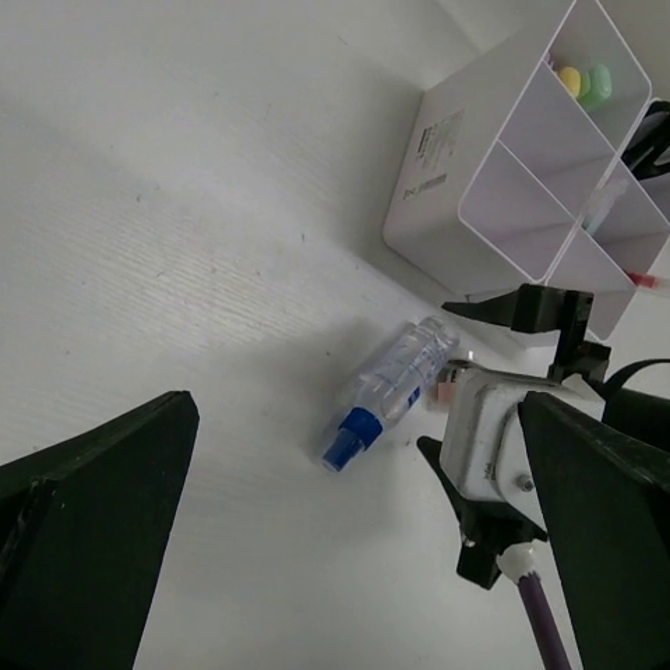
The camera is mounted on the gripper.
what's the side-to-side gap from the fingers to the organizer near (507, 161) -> Right 0.085 metres.
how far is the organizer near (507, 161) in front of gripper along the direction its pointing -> 0.215 metres.
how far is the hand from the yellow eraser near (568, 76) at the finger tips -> 0.295 metres.
